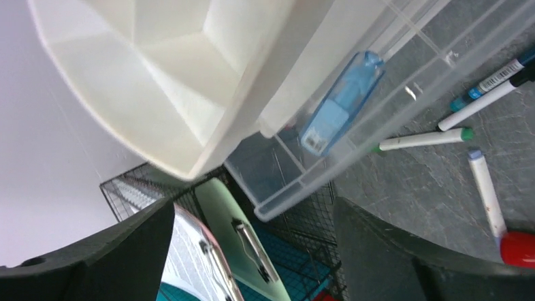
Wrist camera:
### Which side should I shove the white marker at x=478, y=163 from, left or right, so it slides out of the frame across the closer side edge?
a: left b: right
a

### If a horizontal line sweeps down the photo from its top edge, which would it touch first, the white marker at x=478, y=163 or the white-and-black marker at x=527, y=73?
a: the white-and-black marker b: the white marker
a

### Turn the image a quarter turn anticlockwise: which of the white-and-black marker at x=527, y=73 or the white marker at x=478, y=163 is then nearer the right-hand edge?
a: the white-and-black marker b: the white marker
b

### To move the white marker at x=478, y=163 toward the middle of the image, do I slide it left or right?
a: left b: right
a

